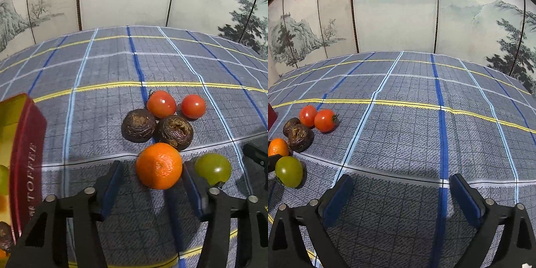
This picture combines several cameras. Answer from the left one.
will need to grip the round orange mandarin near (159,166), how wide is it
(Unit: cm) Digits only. 3.8
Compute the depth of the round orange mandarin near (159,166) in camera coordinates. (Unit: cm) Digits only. 10.1
